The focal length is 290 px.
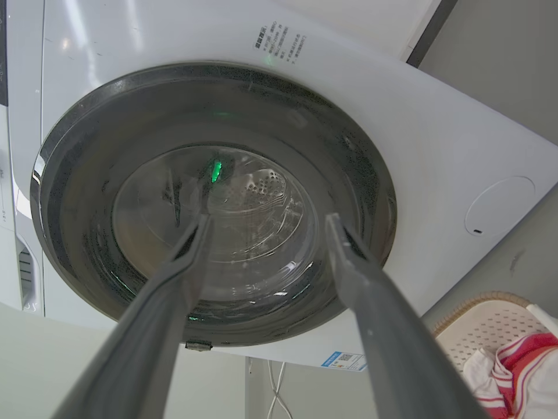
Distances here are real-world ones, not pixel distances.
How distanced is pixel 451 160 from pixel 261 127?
0.904 feet

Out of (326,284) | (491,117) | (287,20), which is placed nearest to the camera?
(287,20)

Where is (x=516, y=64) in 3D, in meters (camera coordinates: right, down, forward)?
(0.475, -0.290, 0.576)

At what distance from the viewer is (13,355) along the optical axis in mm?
910

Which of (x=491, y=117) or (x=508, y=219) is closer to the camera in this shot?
(x=491, y=117)

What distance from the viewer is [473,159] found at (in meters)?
0.412

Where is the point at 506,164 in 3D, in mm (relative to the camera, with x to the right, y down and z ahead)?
(330, -65, 425)

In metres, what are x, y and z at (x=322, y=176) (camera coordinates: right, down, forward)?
(0.053, -0.041, 0.360)

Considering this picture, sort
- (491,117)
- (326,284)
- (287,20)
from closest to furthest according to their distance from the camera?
(287,20) < (491,117) < (326,284)

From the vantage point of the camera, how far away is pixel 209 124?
313 mm

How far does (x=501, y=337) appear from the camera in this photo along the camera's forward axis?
423 millimetres

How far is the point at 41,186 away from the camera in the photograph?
345 millimetres

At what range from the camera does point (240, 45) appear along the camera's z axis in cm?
29.7

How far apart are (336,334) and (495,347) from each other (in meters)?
0.268

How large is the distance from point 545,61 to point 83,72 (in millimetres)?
751

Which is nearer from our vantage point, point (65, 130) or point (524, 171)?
point (65, 130)

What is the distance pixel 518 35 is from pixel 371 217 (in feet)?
1.808

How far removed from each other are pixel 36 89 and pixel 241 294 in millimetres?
439

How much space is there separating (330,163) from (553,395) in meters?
0.400

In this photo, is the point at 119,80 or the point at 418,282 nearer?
the point at 119,80

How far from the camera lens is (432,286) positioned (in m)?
0.556

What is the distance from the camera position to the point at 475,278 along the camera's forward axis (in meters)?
0.544

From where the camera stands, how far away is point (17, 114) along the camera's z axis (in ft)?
1.109
